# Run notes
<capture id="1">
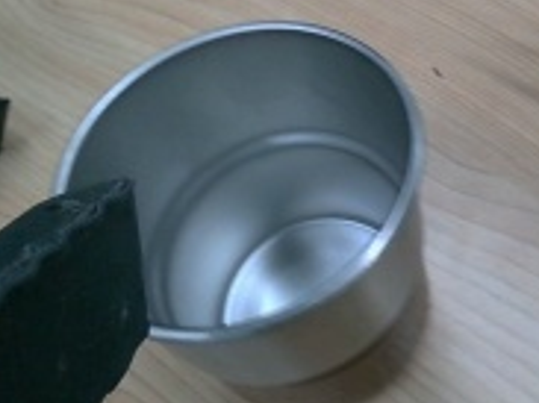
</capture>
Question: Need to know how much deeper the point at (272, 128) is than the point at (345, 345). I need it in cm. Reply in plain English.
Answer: by 4.0 centimeters

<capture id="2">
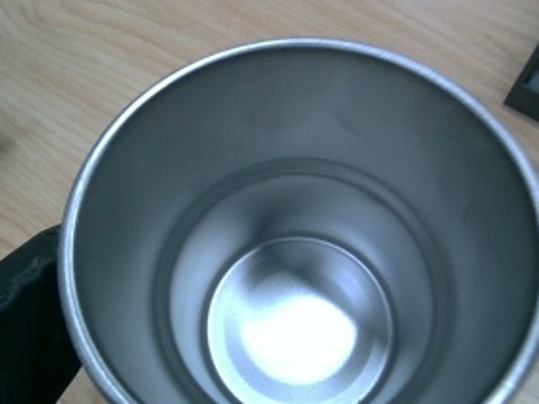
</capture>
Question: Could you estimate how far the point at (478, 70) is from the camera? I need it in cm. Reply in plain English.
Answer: It's roughly 19.0 centimeters from the lens.

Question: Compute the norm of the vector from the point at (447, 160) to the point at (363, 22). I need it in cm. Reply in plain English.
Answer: That's roughly 16.1 centimeters.

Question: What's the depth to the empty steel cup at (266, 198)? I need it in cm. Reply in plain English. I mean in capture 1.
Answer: Looks like 20.3 centimeters.

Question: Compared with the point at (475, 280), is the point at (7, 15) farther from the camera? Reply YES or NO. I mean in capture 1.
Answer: YES

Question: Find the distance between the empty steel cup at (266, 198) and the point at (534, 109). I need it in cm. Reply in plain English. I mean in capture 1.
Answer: 10.2 centimeters or so.

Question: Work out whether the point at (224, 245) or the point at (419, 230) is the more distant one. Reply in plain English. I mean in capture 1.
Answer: The point at (224, 245) is more distant.

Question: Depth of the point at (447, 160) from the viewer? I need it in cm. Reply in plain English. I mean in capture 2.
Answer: About 7.4 centimeters from the camera.

